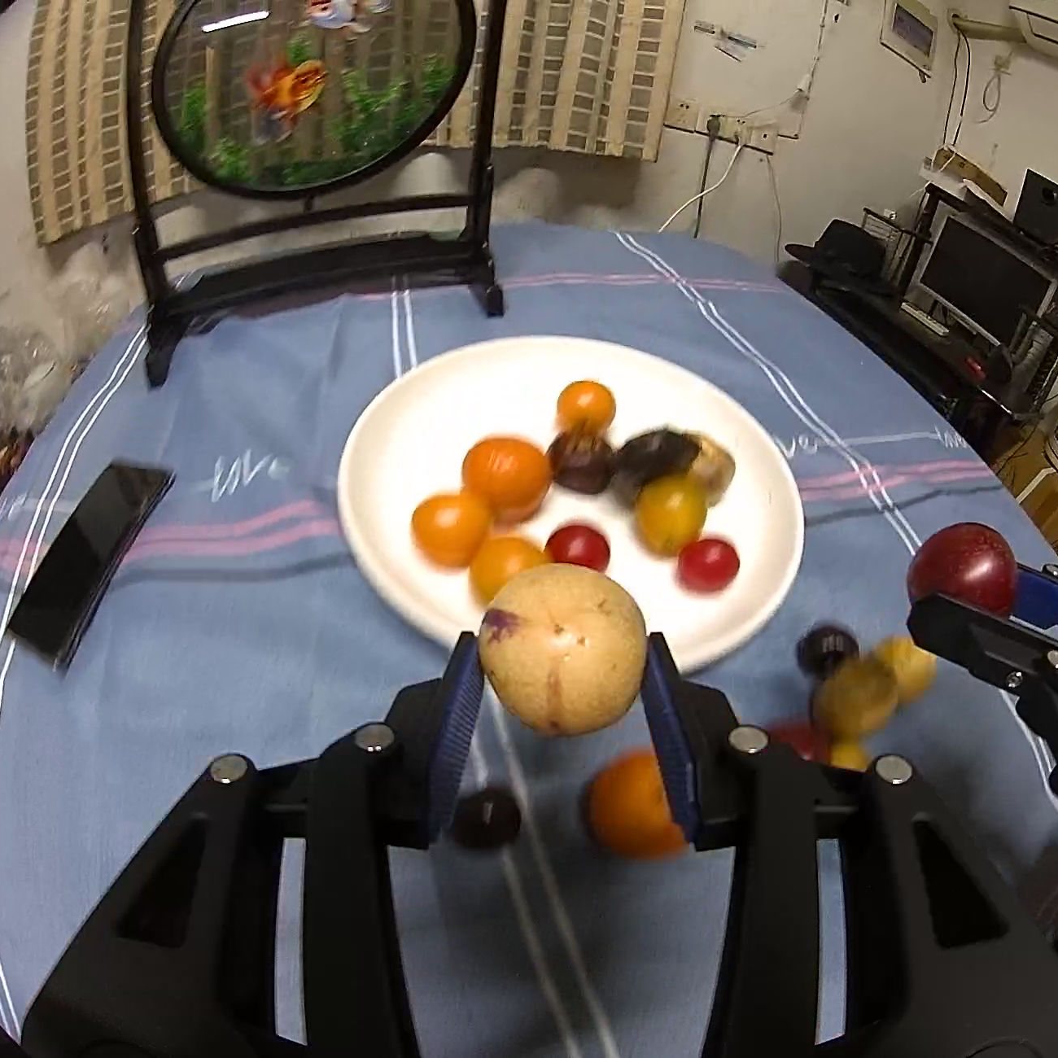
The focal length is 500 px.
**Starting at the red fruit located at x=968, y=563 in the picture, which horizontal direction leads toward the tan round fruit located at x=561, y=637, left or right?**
left

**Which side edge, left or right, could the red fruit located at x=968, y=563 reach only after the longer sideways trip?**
left

